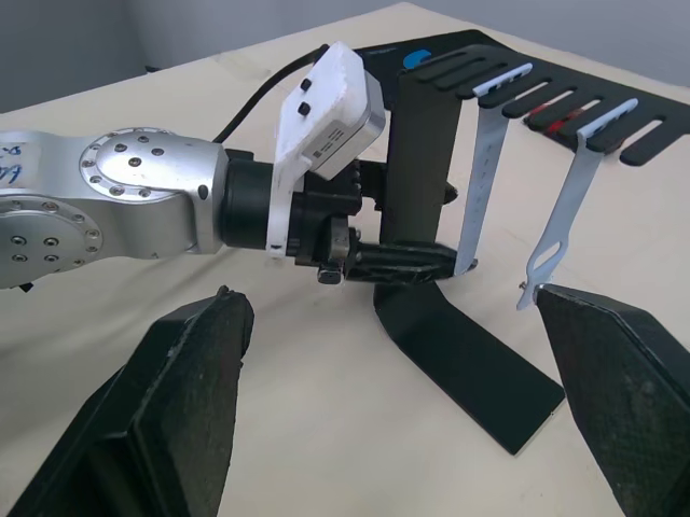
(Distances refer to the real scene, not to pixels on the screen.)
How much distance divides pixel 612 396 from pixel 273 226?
166mm

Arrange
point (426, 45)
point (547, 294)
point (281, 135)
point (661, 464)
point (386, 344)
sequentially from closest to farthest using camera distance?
point (661, 464), point (547, 294), point (281, 135), point (386, 344), point (426, 45)

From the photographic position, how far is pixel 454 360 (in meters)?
0.259

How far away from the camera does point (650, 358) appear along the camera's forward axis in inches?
2.53

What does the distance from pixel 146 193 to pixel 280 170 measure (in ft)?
0.206

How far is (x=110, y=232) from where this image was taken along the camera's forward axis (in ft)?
0.650

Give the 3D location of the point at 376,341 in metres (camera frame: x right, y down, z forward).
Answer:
(0.019, 0.055, 0.270)

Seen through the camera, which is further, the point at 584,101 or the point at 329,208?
the point at 329,208

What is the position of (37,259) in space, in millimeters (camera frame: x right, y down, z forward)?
(-145, 1, 195)

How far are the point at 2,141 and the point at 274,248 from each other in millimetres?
131

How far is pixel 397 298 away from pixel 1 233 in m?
0.217

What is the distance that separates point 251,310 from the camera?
110mm

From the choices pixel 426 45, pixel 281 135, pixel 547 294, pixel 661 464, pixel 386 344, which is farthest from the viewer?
pixel 426 45

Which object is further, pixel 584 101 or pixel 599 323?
pixel 584 101

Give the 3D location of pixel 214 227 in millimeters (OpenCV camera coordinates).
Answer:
(-67, -14, 213)

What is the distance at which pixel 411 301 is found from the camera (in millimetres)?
289

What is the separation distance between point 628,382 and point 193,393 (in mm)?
70

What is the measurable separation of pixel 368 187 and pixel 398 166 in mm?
43

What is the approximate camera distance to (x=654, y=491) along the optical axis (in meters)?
0.064

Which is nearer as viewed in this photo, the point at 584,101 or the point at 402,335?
the point at 584,101

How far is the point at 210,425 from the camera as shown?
73mm

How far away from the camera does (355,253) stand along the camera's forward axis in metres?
0.219

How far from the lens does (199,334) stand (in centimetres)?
7.2
